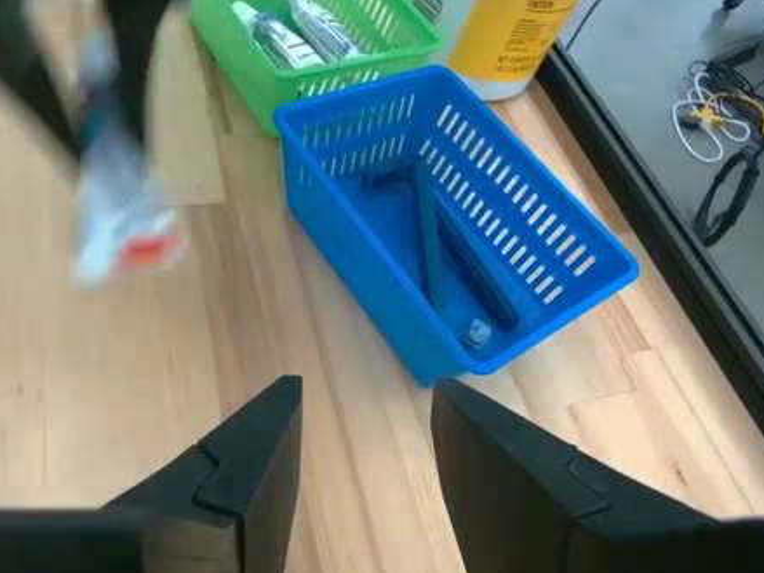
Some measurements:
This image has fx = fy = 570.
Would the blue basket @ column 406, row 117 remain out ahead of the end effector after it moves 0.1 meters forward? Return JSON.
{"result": true}

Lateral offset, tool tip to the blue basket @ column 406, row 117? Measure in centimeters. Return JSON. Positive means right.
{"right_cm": 3.4}

